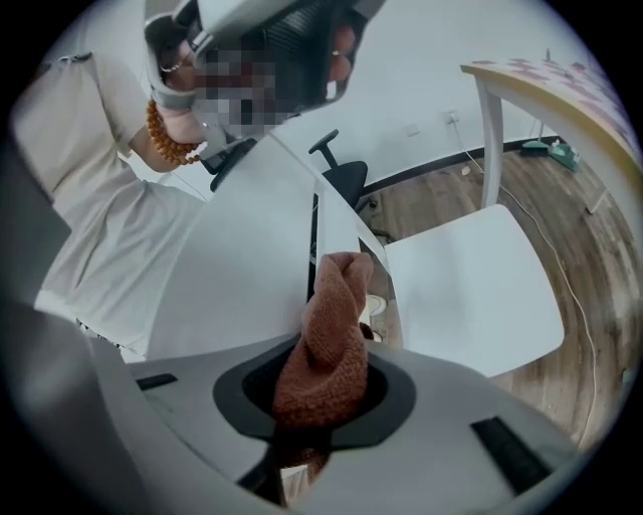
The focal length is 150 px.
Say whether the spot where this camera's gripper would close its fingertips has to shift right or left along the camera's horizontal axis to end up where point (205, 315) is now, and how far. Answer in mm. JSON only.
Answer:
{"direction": "left", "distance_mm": 63}

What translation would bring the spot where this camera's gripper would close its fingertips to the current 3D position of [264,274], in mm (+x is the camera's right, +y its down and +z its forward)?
(-37, -39, 10)

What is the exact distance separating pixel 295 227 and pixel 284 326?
0.097 meters

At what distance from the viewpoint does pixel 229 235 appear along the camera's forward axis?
0.336 ft

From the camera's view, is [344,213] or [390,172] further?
[390,172]

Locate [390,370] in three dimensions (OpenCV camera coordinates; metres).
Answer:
(0.031, 0.050, 0.054)

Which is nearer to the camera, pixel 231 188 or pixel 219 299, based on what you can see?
pixel 219 299

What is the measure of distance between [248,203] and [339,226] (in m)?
0.151

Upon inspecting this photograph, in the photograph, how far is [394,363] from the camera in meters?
0.059

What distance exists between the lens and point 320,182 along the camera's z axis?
0.240m

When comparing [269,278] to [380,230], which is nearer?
[269,278]

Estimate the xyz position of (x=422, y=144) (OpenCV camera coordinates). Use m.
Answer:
(0.672, -0.736, 0.738)

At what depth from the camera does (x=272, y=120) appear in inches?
3.72

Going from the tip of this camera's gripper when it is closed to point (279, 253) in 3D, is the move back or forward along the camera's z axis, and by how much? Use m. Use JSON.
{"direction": "forward", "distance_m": 0.027}

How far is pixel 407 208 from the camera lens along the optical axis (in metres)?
0.913

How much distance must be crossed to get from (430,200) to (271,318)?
3.643ft

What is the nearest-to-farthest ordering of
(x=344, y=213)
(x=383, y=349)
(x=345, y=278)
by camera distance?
(x=383, y=349), (x=345, y=278), (x=344, y=213)

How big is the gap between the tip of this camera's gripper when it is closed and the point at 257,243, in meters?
0.078

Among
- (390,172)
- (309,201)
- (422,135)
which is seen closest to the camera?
(309,201)

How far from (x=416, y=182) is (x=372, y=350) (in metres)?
1.249

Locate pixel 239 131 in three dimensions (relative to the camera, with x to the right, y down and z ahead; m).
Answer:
(-0.056, -0.088, 0.080)

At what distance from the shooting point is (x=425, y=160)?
825 millimetres

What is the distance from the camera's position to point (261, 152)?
0.491ft

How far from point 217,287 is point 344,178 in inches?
31.76

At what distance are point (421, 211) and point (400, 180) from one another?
35.5 centimetres

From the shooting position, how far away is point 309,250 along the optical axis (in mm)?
165

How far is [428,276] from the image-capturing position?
348 millimetres
